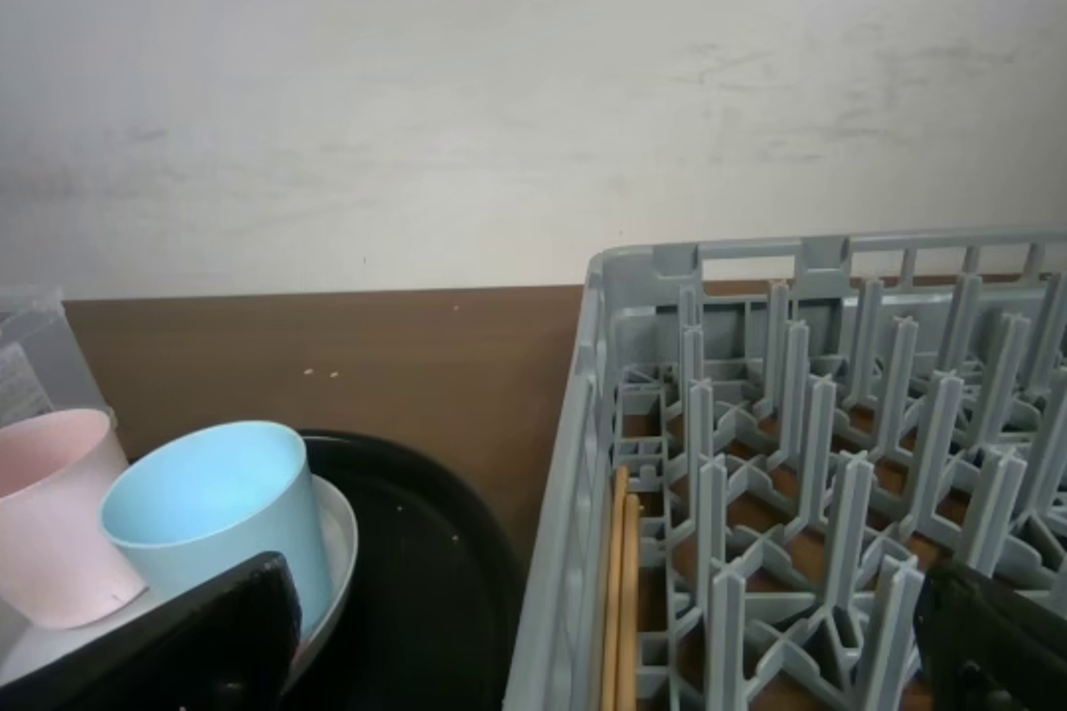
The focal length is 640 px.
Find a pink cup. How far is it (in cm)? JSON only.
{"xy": [30, 550], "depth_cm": 26.5}
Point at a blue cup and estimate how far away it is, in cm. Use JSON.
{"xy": [210, 504], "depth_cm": 28.5}
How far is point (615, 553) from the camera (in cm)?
29.2
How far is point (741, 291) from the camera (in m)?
0.586
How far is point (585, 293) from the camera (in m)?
0.363
